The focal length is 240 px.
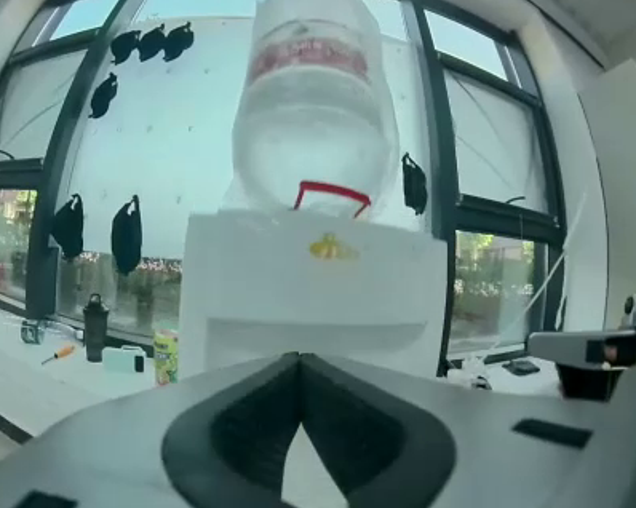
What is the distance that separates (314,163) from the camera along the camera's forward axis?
0.959ft

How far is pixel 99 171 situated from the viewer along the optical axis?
0.765 metres

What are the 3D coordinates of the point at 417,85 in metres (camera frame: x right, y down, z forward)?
(0.523, -0.834, 1.014)

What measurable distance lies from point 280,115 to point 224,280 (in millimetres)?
216

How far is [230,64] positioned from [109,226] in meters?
0.903

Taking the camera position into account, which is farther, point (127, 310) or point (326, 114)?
point (127, 310)

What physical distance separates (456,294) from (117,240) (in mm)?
1452

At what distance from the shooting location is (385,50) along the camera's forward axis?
1.005 meters

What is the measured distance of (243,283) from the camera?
0.219 metres

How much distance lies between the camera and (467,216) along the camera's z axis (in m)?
0.968

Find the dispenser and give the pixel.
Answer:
(314,286)

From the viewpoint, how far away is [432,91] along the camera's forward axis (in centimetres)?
93.2

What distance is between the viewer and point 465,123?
3.321ft

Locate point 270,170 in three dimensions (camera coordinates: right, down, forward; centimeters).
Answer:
(-5.8, -10.5, 28.5)

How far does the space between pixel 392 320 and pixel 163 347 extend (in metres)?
0.630

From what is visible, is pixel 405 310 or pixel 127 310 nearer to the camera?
pixel 405 310

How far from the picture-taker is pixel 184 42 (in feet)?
2.683

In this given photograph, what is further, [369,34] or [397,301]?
[369,34]
